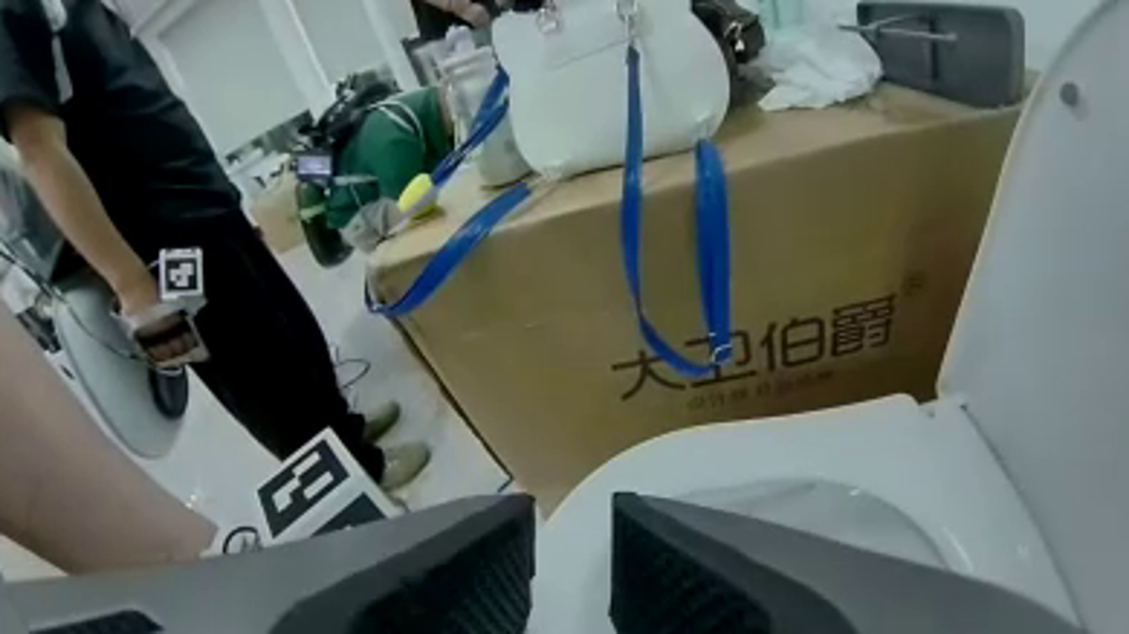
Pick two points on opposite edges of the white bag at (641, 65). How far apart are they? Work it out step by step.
Actual size ≈ 23.3 cm
Endpoints: (511, 113), (713, 39)
Size in pixels = √((713 − 511)² + (113 − 39)²) = 215 px
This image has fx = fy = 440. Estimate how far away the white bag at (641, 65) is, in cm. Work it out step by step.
Distance from the camera = focal length × actual size ÷ size in pixels = 440 × 23.3 ÷ 215 = 47.7 cm
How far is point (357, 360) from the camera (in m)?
1.597
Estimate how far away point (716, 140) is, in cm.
45.4
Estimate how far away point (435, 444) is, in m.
1.153
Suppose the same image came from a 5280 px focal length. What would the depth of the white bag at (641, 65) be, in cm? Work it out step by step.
Distance from the camera = focal length × actual size ÷ size in pixels = 5280 × 23.3 ÷ 215 = 572.2 cm
